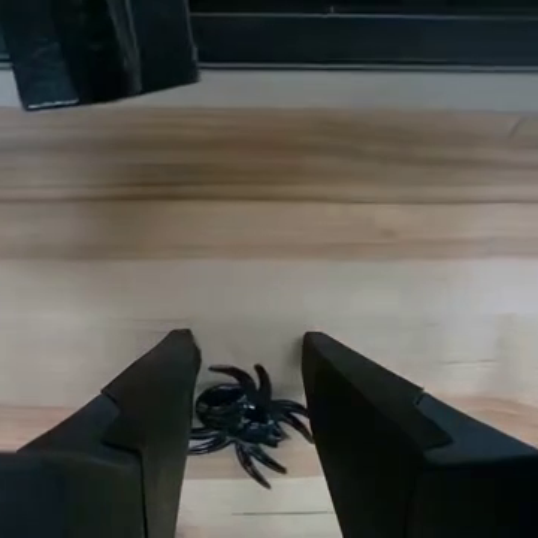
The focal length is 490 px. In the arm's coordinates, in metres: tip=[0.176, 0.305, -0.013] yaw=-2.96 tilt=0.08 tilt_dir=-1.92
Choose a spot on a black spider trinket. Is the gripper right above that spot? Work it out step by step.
Black spider trinket: pixel (242, 420)
Where the gripper would land: (255, 357)
Gap right in the picture: about -0.004 m
Gap up in the picture: about -0.014 m
Picture right, in the arm's axes = (cos(yaw), sin(yaw)) = (cos(-2.96), sin(-2.96)) = (-0.984, -0.181)
Picture up, in the arm's axes = (-sin(yaw), cos(yaw)) = (0.181, -0.984)
Move = gap right * picture right + gap up * picture up = -0.004 * (-0.984, -0.181) + (-0.014) * (0.181, -0.984) = (0.001, 0.015) m
Target = tip + move = (0.176, 0.305) + (0.001, 0.015) = (0.177, 0.320) m
Length of the move = sqrt(0.001^2 + 0.015^2) = 0.015 m
Lined up (within 0.02 m)? 0.015 < 0.02, so yes
